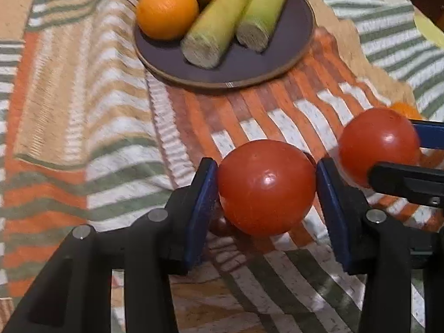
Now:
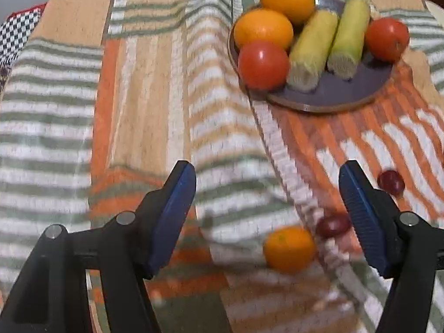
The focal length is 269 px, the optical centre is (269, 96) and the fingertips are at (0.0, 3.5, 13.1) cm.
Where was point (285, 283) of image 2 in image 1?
[174, 285]
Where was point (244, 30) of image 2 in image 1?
[141, 8]
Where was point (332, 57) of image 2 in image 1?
[241, 29]
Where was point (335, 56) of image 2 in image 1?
[244, 28]
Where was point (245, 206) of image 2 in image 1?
[133, 196]
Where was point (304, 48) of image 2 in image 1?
[205, 21]
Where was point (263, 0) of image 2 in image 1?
out of view
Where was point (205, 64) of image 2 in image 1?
[103, 46]
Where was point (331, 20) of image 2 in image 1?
out of view
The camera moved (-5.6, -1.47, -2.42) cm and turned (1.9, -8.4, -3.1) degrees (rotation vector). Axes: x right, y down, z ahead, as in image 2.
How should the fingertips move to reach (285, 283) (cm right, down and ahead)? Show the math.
Same point in image 1: (174, 285)
Lens distortion: too large to triangulate
Estimated depth ≈ 14.4 cm
Right of the camera ≈ 1.1 cm
Down from the camera ≈ 12.2 cm
From the fingertips = (right, down, depth) - fingertips = (1.1, 12.2, 14.4) - (0.0, 3.5, 13.1) = (1.1, 8.7, 1.3) cm
Would closing now pinch that exact spot? no
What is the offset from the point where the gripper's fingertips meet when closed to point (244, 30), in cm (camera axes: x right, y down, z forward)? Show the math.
Same point in image 1: (141, 8)
Lens distortion: too large to triangulate
Estimated depth ≈ 26.7 cm
Right of the camera ≈ -2.5 cm
Down from the camera ≈ -6.7 cm
From the fingertips = (right, down, depth) - fingertips = (-2.5, -6.7, 26.7) - (0.0, 3.5, 13.1) = (-2.5, -10.2, 13.6) cm
Would closing now pinch that exact spot? no
